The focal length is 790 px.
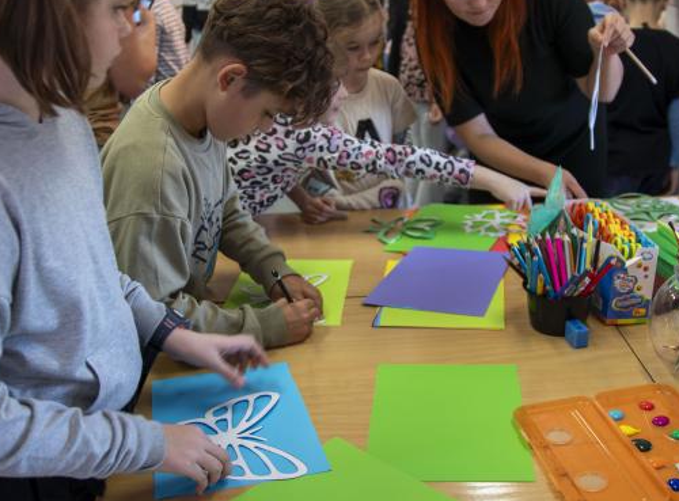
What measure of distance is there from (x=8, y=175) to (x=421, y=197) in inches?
65.1

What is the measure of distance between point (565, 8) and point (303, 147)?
697mm

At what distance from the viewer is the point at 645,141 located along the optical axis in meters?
2.67

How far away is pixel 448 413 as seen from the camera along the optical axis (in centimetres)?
102

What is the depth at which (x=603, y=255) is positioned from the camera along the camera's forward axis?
3.94ft

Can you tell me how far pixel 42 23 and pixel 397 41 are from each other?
2.39 metres

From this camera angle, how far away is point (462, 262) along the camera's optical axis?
144 cm

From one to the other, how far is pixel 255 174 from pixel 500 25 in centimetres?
65

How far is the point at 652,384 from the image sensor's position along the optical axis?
104cm

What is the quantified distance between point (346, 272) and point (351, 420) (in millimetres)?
476

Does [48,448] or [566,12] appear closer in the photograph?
[48,448]

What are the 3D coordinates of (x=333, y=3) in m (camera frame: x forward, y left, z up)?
(1.86, 0.01, 0.59)

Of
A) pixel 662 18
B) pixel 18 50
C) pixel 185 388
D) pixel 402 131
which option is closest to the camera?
pixel 18 50

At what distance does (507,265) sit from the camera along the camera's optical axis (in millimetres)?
1419

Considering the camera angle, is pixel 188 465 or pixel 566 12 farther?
pixel 566 12

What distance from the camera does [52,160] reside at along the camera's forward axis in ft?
2.55

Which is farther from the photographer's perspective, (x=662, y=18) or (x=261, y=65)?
(x=662, y=18)

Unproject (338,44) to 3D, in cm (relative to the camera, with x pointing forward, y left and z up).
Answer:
(188, 0, 49)

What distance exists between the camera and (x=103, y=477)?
0.81 meters

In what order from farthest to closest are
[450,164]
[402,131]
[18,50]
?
[402,131] → [450,164] → [18,50]

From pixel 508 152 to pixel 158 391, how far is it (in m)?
1.06

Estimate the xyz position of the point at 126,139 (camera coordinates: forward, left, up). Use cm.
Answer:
(118, 32, 17)

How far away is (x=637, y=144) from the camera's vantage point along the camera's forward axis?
267 centimetres
